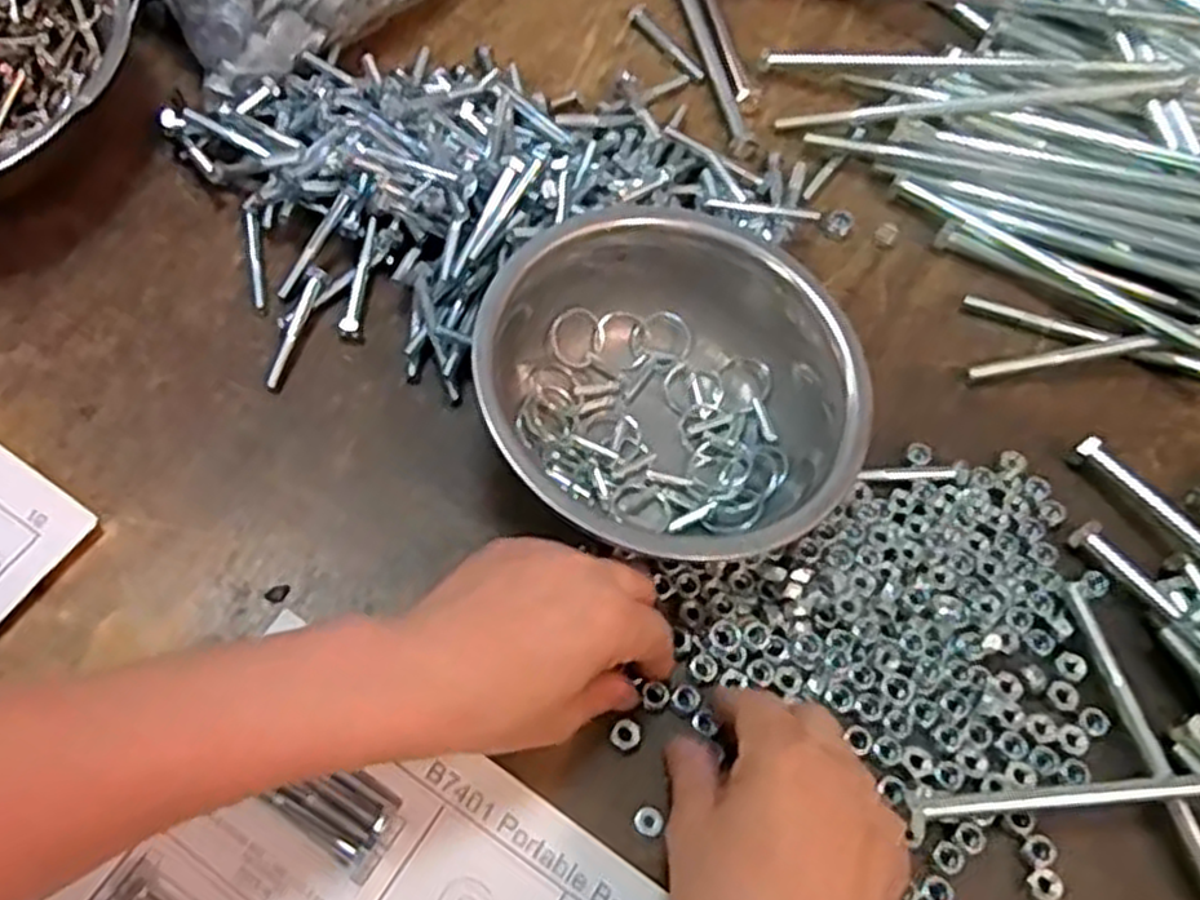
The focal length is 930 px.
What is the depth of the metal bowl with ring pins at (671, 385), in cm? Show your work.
Edge pixels: (472, 385), (872, 385)
Real size ~ 18.8 cm
Size in pixels = 872 - 472 = 400 px
Depth = focal length * real size / size in pixels = 930 * 18.8 / 400 = 43.7 cm
